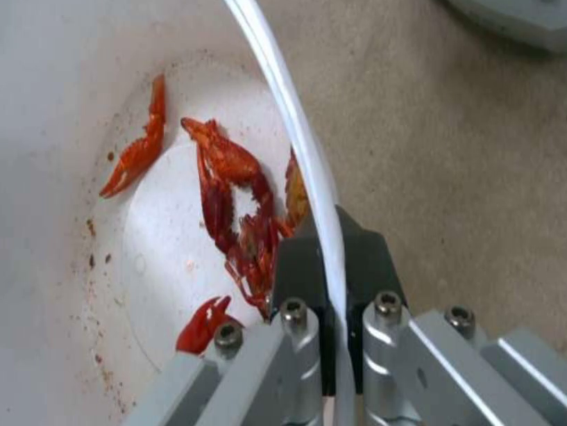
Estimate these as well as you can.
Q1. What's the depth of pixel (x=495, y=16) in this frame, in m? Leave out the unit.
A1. 0.536

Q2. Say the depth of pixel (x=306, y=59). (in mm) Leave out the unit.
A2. 843

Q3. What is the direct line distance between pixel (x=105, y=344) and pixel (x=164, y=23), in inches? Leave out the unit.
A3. 7.0

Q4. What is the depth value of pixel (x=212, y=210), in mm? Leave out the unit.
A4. 229

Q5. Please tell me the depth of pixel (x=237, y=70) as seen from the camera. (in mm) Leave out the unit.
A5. 209

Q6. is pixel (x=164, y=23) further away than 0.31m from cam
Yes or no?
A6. no

